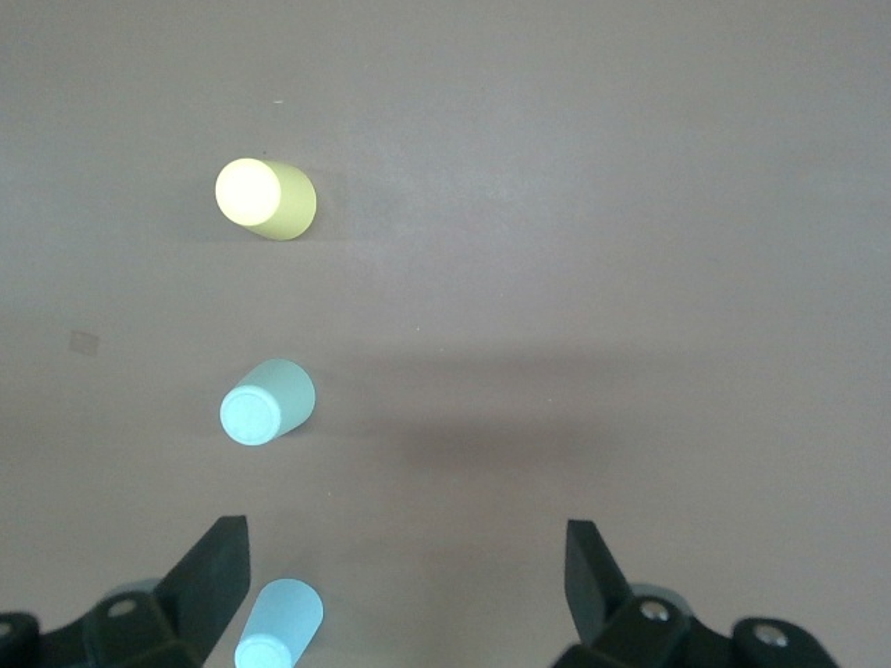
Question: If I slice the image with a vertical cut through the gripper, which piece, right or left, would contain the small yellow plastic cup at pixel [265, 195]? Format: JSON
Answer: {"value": "left"}

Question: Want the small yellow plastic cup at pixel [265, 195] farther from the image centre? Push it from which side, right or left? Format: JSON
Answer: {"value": "right"}

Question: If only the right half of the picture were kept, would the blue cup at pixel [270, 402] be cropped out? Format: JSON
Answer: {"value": "yes"}

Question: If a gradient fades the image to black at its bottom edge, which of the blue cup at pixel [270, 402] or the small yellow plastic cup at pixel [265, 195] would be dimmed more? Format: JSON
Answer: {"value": "the blue cup"}

